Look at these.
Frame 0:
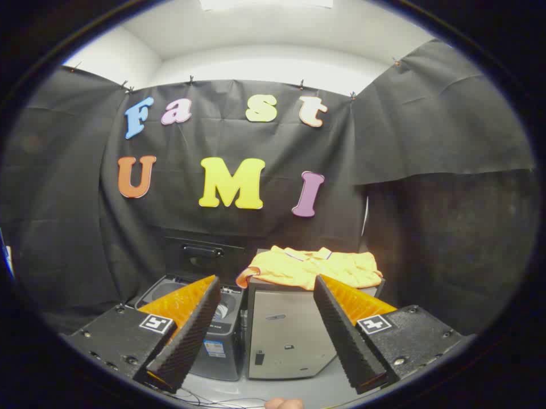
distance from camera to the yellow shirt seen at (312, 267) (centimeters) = 53
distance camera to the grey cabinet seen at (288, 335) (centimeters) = 44
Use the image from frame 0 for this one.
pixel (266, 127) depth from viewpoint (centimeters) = 101
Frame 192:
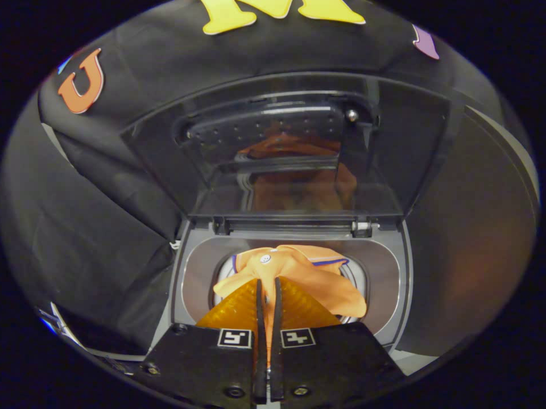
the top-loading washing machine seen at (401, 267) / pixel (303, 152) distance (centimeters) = 23
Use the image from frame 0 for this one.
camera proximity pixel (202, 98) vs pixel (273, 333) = pixel (273, 333)
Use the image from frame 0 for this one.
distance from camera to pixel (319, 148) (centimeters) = 105
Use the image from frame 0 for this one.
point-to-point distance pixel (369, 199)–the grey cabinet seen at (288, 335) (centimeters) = 95
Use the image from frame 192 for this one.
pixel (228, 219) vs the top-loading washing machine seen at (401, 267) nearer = top-loading washing machine seen at (401, 267)
